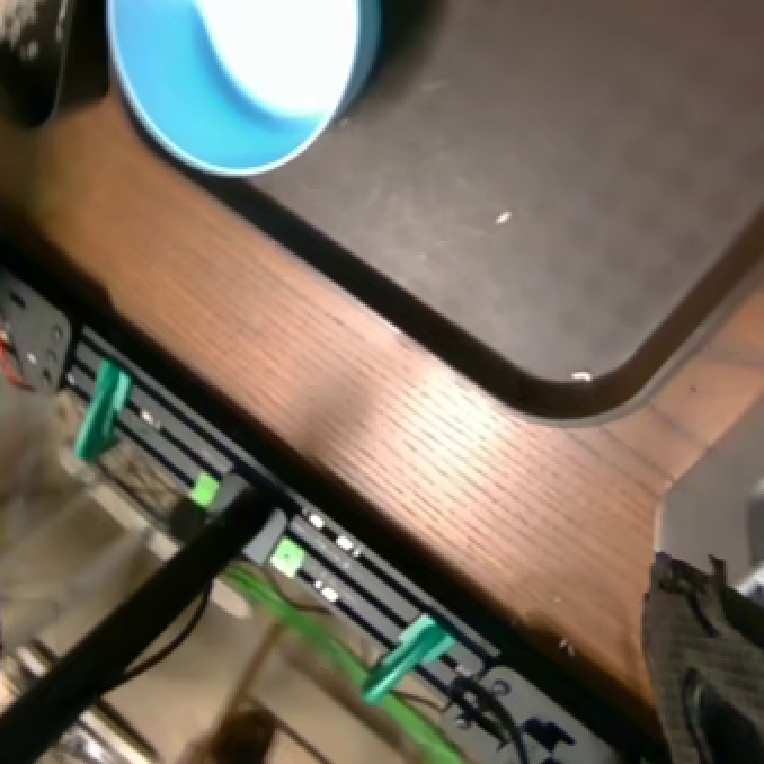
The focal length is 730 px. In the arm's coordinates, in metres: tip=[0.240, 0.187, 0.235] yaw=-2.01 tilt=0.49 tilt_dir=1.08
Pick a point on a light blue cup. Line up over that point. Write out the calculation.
Light blue cup: at (244, 28)
Spot straight below the gripper: (595, 231)
Error right in the image: about -0.164 m
Error up in the image: about 0.076 m
Image right, in the arm's axes = (cos(yaw), sin(yaw)) = (cos(-2.01), sin(-2.01)) = (-0.425, -0.905)
Image up, in the arm's axes = (-sin(yaw), cos(yaw)) = (0.905, -0.425)
Move = error right * image right + error up * image up = -0.164 * (-0.425, -0.905) + 0.076 * (0.905, -0.425) = (0.138, 0.116) m
Target = tip + move = (0.240, 0.187) + (0.138, 0.116) = (0.378, 0.303) m
Length of the move = sqrt(0.138^2 + 0.116^2) = 0.180 m
Lined up before the move (within 0.02 m)? 0.180 >= 0.02, so no
